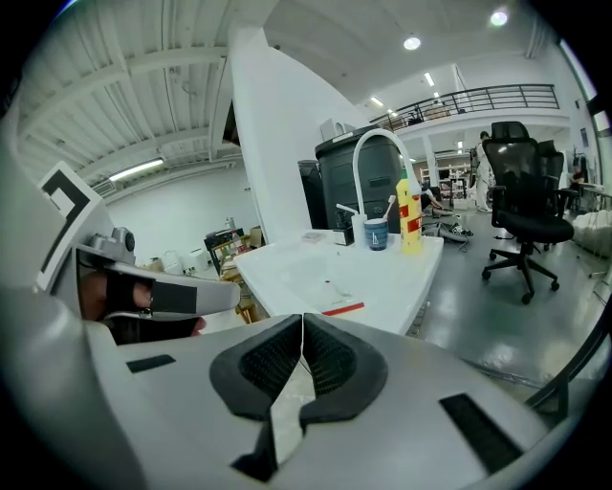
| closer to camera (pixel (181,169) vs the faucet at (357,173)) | The faucet at (357,173) |
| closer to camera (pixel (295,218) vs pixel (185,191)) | Pixel (295,218) |
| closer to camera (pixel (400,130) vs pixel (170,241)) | Pixel (170,241) |
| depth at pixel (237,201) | 3.92 m |
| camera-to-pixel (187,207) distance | 3.23 m |
